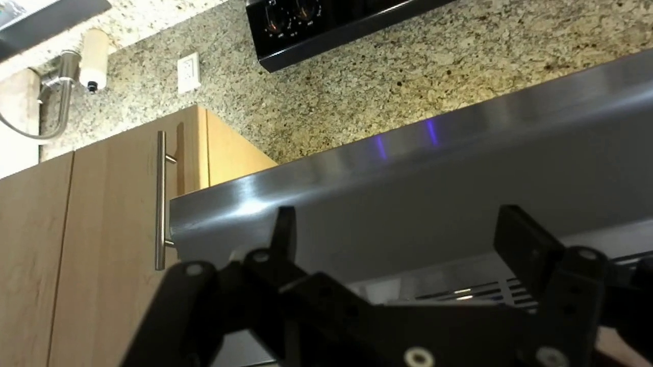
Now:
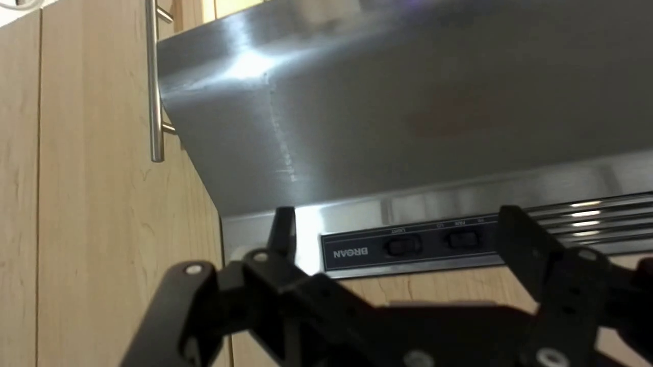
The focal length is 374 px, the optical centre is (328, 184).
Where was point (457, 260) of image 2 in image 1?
hidden
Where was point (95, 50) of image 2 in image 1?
[115, 182]
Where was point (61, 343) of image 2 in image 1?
out of view
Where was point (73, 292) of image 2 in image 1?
out of view
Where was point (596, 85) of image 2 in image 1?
[440, 219]
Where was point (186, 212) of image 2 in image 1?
hidden
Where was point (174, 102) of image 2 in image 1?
[180, 236]
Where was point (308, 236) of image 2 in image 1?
hidden
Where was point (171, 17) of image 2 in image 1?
[176, 160]
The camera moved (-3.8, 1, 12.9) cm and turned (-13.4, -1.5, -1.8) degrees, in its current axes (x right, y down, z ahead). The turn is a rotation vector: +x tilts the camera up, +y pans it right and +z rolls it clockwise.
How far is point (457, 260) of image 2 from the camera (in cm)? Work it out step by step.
In image 1: hidden, so can't triangulate
Estimated depth ~ 28.2 cm
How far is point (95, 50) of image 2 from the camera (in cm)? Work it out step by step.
In image 1: (115, 182)
Lens distortion: small
With the camera's turn undone = (115, 182) rotated by (13.4, 1.5, 1.8) degrees = (123, 87)
Shift in y = 87 - 50 = 37 px
Pixels from centre = 87 - 184 = -97 px
Depth = (focal length * move down - pixels from centre * move ahead) / shift = (374 * 1 - (-97) * 12.9) / 37 = (374 - (-1251.3)) / 37 = 1625.3 / 37 = 43.9 cm
